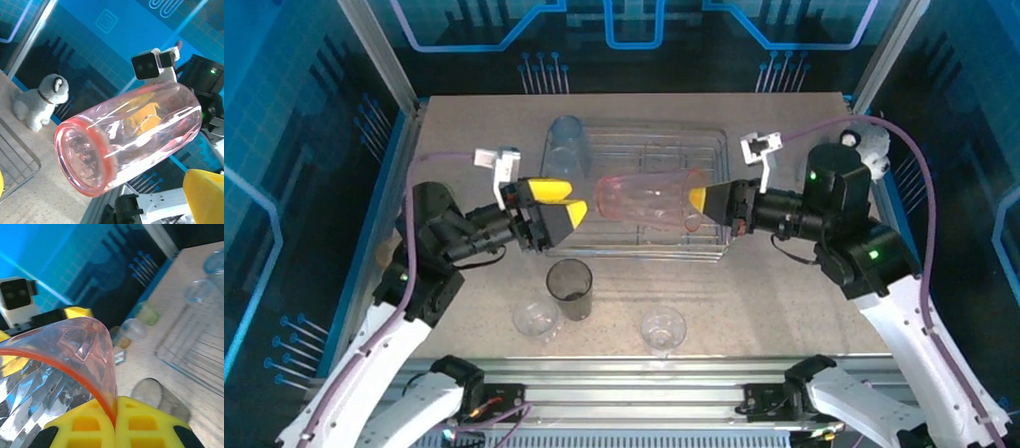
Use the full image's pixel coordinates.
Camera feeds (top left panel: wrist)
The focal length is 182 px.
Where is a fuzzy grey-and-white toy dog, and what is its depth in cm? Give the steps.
Location: (40, 105)
Opposite edges: (19, 119), (68, 83)
Apparent size = sqrt((68 - 19)^2 + (119 - 83)^2) = 61 px
True size: about 22.8 cm
Distance from the camera = focal length * true size / apparent size = 182 * 22.8 / 61 = 68.0 cm
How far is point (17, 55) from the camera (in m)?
0.870
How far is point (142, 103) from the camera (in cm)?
15.5
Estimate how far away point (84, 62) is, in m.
0.805
